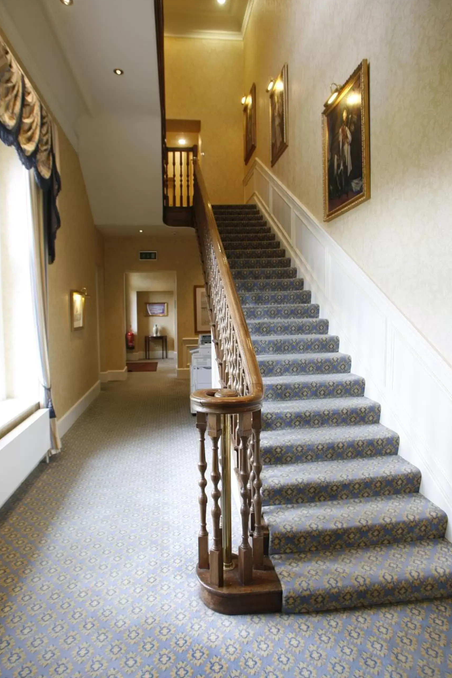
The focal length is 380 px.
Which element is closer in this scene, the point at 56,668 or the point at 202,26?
the point at 56,668

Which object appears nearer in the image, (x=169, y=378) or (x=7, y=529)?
(x=7, y=529)

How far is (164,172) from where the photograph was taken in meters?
6.43

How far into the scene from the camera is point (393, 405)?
305cm

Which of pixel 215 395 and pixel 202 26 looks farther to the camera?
pixel 202 26

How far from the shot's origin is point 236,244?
5797mm

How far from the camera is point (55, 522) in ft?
9.52

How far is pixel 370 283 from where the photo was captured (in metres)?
3.35

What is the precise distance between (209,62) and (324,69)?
18.9 feet

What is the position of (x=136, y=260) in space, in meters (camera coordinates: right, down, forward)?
(-2.06, -1.81, 8.61)

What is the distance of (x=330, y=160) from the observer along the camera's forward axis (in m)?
4.10

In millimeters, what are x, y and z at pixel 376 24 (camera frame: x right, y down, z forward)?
(1270, -2659, 3152)

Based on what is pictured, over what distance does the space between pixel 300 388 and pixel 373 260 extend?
1.30 meters

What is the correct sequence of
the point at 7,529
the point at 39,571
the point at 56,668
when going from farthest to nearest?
1. the point at 7,529
2. the point at 39,571
3. the point at 56,668

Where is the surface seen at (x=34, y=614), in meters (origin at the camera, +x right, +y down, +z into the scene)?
(-1.01, 1.46, 2.02)

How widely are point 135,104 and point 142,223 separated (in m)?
2.30

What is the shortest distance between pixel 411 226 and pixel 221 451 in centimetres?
211

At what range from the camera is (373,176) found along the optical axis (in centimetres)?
328

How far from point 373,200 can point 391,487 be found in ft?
7.70

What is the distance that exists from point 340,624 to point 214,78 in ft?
33.4

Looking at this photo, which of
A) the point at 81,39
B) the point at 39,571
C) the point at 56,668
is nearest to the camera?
the point at 56,668

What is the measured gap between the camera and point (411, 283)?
9.18 ft

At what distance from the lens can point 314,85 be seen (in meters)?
4.58
